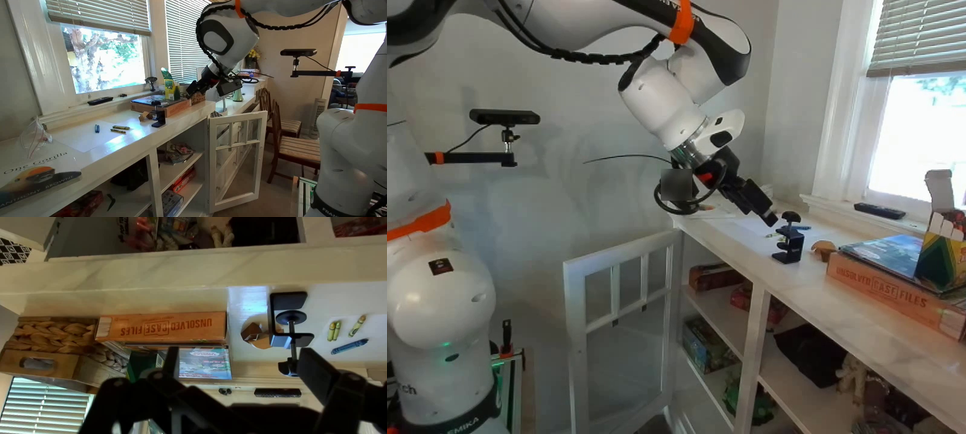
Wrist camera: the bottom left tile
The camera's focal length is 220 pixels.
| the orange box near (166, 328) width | 5.5 centimeters |
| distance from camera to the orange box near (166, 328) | 40.3 centimeters |
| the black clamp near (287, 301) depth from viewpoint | 33.2 centimeters |
